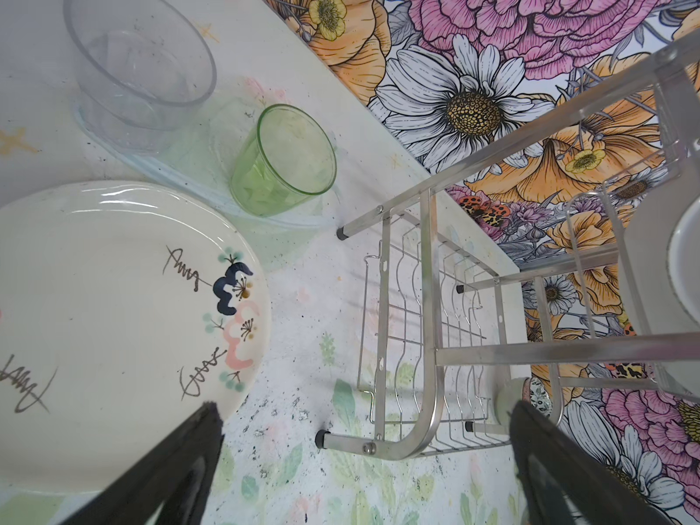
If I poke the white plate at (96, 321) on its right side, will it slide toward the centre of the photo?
No.

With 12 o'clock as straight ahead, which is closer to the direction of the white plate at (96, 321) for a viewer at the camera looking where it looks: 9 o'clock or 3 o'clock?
9 o'clock.

